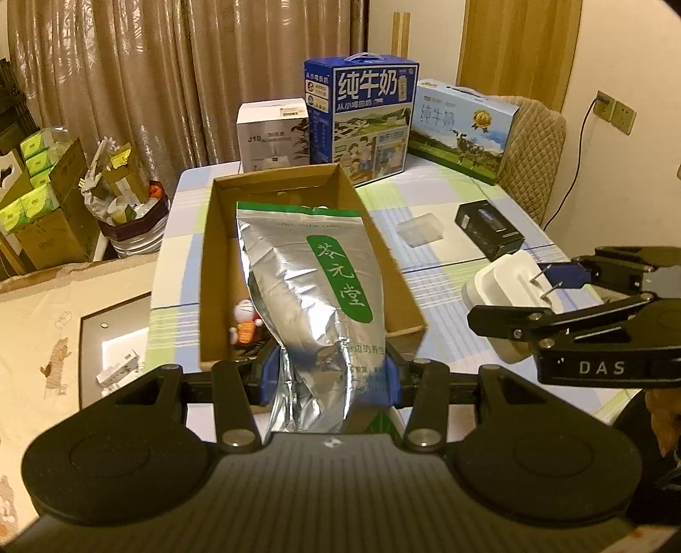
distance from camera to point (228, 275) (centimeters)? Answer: 49.6cm.
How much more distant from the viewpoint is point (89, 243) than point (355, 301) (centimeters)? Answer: 82.3cm.
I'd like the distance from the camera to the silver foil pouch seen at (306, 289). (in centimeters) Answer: 13.6cm.
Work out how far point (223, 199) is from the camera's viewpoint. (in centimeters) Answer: 50.0cm.
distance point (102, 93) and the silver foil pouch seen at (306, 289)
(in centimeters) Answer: 172.8cm.
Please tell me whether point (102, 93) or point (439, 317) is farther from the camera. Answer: Point (102, 93).
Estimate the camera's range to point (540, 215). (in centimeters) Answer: 105.3cm.
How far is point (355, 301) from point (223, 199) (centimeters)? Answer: 43.1cm.
